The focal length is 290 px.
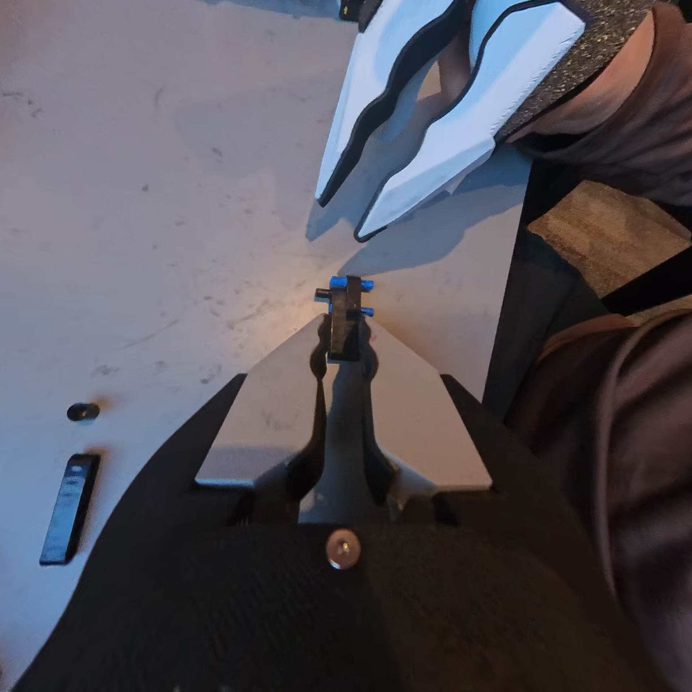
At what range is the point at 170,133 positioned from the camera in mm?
157

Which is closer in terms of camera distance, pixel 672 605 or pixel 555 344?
pixel 672 605

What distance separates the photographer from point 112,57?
15.7 centimetres

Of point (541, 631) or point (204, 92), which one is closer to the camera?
point (541, 631)

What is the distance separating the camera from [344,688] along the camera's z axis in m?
0.04

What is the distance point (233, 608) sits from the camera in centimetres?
4.3

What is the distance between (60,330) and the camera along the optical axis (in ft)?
0.42

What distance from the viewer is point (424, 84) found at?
0.681 feet

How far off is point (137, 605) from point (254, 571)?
17 millimetres

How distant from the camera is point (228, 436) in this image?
0.243ft

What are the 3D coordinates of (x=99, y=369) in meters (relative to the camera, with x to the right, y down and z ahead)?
(-0.109, 0.010, 0.129)

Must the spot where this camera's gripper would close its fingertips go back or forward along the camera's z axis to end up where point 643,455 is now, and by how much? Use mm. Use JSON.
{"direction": "forward", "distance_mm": 22}

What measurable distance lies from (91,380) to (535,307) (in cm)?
35.7

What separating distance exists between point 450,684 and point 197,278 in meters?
0.16

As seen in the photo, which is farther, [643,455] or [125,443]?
[643,455]

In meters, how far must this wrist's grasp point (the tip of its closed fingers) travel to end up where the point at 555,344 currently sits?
0.26

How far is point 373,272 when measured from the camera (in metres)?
0.17

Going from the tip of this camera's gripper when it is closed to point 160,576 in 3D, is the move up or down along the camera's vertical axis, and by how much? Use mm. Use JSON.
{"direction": "down", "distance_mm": 52}

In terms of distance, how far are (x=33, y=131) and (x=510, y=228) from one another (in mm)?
272

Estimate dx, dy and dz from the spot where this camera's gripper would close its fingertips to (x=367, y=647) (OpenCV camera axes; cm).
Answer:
(0.3, 5.6, -11.2)

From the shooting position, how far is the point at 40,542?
0.370 ft

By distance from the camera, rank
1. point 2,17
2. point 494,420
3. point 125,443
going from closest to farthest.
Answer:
1. point 494,420
2. point 125,443
3. point 2,17

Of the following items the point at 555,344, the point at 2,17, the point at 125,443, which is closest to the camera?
the point at 125,443

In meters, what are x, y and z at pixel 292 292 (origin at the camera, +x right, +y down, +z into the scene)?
(-0.029, -0.029, 0.156)

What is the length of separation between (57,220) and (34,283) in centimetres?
3.2

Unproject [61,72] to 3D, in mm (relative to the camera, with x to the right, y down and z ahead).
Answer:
(-146, -140, 149)

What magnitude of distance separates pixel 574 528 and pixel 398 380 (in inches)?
2.03
